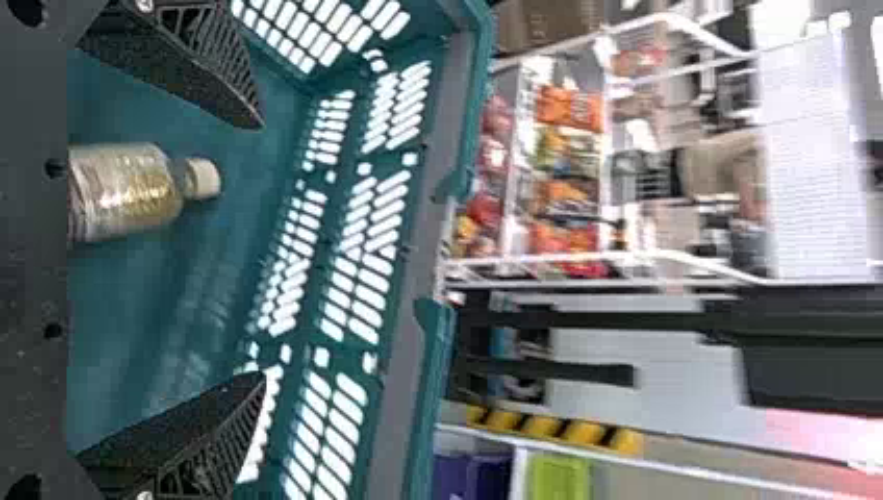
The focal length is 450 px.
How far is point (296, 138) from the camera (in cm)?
51.4
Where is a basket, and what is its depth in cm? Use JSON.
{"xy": [280, 286], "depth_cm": 43.4}
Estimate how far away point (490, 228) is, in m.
1.56
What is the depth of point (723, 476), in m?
1.37
